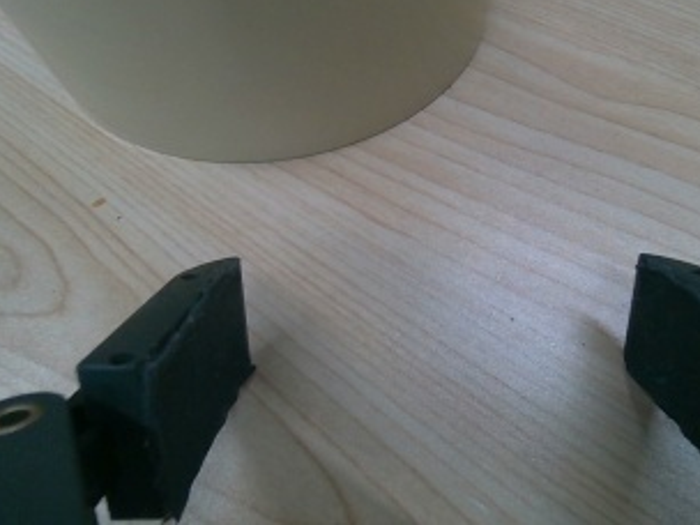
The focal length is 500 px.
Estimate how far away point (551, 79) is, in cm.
14.1
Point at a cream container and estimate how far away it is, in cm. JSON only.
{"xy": [240, 51], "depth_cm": 9.8}
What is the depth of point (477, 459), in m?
0.093
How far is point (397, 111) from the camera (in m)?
0.129
